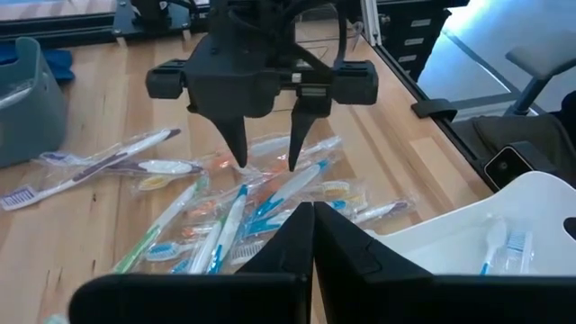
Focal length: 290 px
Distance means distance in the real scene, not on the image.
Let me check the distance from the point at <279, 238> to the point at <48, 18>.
approx. 66.2 centimeters

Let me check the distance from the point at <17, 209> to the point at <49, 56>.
approx. 28.3 centimeters

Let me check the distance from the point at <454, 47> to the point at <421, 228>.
approx. 236.3 centimeters

